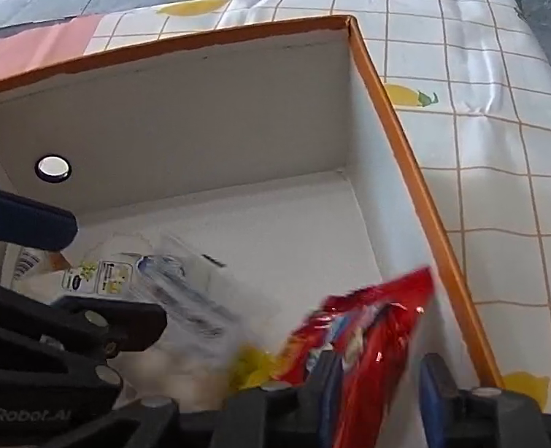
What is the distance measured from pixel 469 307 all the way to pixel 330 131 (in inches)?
6.84

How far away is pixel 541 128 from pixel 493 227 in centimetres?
10.5

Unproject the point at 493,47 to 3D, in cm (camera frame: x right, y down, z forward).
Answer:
(17.6, -14.8, 41.2)

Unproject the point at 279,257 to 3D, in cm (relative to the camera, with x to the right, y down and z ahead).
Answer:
(0.2, 1.8, 30.6)

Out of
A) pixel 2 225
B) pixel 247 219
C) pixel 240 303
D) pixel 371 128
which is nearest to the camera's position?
pixel 2 225

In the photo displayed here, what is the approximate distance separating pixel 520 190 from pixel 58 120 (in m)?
0.28

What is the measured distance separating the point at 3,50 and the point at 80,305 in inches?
16.78

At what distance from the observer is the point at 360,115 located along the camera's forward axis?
0.860ft

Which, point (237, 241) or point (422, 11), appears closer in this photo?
point (237, 241)

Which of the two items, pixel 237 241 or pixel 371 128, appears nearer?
pixel 371 128

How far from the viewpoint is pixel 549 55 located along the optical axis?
1043mm

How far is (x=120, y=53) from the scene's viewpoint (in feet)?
0.83

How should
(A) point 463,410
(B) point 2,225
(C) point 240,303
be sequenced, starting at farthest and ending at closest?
(C) point 240,303 > (B) point 2,225 > (A) point 463,410

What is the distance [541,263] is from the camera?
0.29 meters

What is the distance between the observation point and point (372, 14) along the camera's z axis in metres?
0.44

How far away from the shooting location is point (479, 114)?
0.36 meters

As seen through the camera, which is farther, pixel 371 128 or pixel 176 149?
pixel 176 149

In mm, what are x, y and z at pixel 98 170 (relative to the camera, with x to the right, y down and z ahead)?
(-105, -31, 309)

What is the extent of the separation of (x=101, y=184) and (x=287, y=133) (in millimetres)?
115

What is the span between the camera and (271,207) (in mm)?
327

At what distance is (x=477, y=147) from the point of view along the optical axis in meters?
0.34

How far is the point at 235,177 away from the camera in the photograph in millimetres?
333

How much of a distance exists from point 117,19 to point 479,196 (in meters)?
0.36
